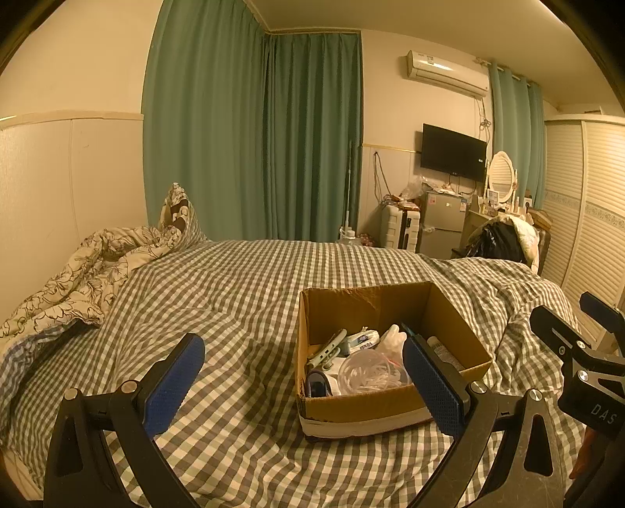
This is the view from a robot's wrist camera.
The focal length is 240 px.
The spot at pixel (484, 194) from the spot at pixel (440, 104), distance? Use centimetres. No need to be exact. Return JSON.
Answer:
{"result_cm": 99}
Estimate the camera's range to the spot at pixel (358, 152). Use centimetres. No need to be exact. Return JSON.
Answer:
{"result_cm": 205}
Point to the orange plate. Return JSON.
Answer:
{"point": null}
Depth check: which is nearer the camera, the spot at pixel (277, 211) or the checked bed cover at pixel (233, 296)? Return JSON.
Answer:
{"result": "checked bed cover at pixel (233, 296)"}
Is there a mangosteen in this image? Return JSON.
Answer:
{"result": false}
